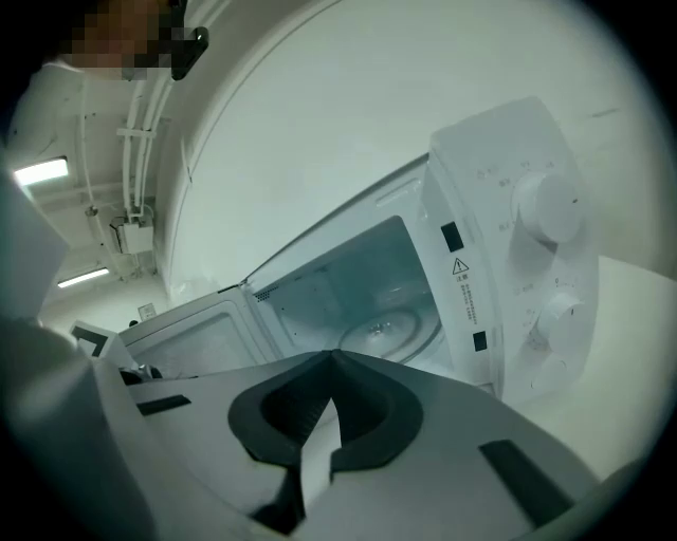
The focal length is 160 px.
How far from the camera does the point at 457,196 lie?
81 mm

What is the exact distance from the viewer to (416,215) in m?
0.109

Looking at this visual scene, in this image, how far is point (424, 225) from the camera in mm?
107

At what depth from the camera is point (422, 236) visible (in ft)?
0.365

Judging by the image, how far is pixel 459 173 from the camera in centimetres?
7.3

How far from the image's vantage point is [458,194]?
80 mm

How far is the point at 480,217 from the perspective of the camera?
7.5 cm
